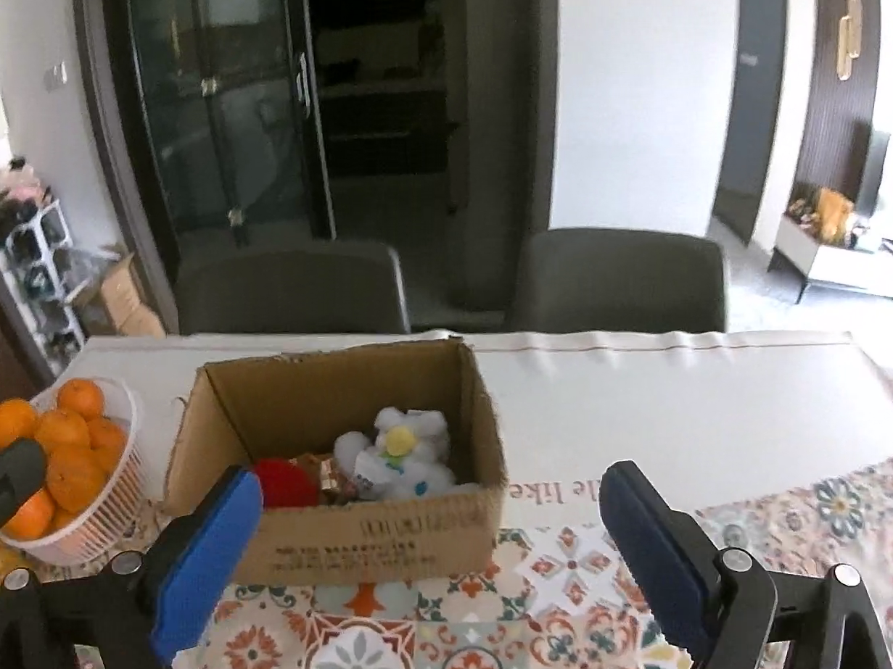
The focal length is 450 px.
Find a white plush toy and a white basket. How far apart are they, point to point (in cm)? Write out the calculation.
White plush toy: at (395, 466), depth ≈ 34.7 cm
White basket: at (109, 515), depth ≈ 34.6 cm
Gap across the image ≈ 30.9 cm
Depth gap = 34.7 − 34.6 = 0.1 cm
Distance = √(gap across the image² + depth gap²) = √(30.9² + 0.1²) = 30.9 cm
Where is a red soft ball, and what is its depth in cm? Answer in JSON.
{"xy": [286, 485], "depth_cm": 34.9}
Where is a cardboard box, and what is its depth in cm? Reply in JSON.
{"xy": [262, 407], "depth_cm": 39.1}
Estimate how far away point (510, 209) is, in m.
1.579
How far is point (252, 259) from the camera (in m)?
0.613
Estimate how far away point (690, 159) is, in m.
1.183
